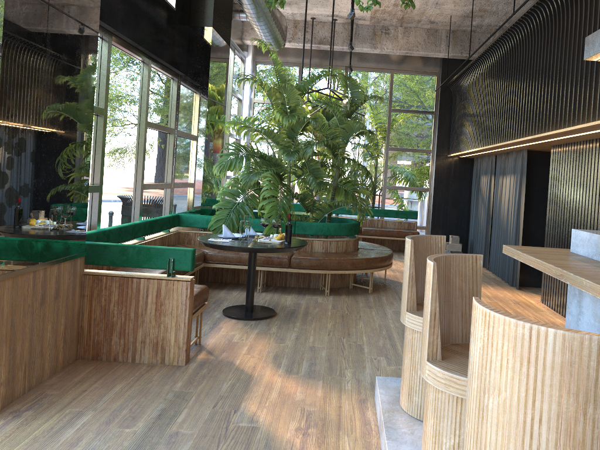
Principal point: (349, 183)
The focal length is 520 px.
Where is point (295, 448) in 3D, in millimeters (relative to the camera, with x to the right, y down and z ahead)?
(-282, 1393, 2733)

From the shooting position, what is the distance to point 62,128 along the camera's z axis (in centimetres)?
339

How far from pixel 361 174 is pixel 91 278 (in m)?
4.17

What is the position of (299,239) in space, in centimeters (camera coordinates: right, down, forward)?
(-53, 60, 552)

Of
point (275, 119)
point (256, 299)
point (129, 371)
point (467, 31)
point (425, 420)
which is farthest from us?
point (467, 31)

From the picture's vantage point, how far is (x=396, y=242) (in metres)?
10.9

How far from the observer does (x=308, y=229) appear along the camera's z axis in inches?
262

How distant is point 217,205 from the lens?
6510 millimetres

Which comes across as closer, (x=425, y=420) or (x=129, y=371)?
(x=425, y=420)

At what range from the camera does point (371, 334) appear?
4826 mm

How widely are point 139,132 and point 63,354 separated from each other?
2762 millimetres

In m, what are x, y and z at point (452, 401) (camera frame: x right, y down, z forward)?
(0.40, 0.85, 2.03)

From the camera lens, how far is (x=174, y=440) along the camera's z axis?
2.74 m

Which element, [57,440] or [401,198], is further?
[401,198]

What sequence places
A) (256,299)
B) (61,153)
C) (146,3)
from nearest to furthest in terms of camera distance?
(61,153)
(146,3)
(256,299)

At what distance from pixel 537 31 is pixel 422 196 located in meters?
5.44

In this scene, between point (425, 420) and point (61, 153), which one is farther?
point (61, 153)

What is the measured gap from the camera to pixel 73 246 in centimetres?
362

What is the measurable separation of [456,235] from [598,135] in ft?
19.3

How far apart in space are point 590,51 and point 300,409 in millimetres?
2895

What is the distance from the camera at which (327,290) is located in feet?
20.7

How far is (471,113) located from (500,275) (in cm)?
281

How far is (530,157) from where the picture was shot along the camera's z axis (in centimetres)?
770
